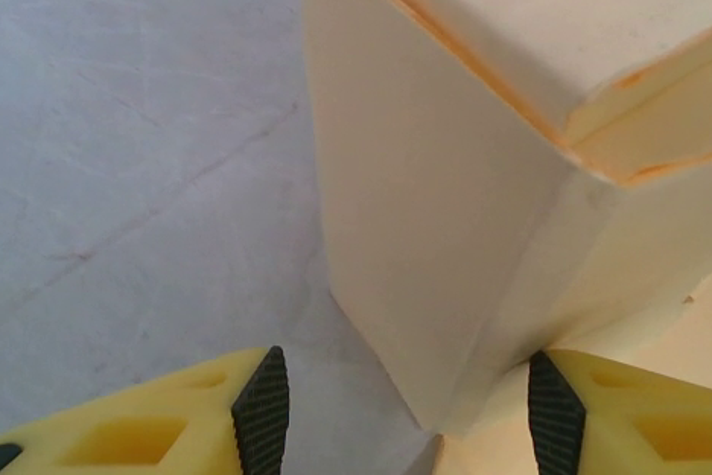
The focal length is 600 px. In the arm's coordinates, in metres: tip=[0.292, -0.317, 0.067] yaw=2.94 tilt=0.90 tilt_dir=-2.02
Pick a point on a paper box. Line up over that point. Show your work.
Paper box: pixel (487, 34)
Spot straight below the gripper: (343, 390)
Offset right in the picture ≈ -0.009 m, after correcting for the viewing angle (in raw pixels, the point is right of the landing spot)
Offset up in the picture ≈ 0.027 m
Picture right, in the arm's axes = (cos(yaw), sin(yaw)) = (cos(2.94), sin(2.94)) = (-0.980, 0.200)
Picture up, in the arm's axes = (-sin(yaw), cos(yaw)) = (-0.200, -0.980)
Move = offset right × picture right + offset up × picture up = -0.009 × (-0.980, 0.200) + 0.027 × (-0.200, -0.980) = (0.003, -0.028) m
Target = tip + move = (0.292, -0.317) + (0.003, -0.028) = (0.295, -0.345) m
Distance to move = √(0.003² + (-0.028)²) = 0.028 m
Already lined up (within 0.02 m)? 0.028 ≥ 0.02, so no
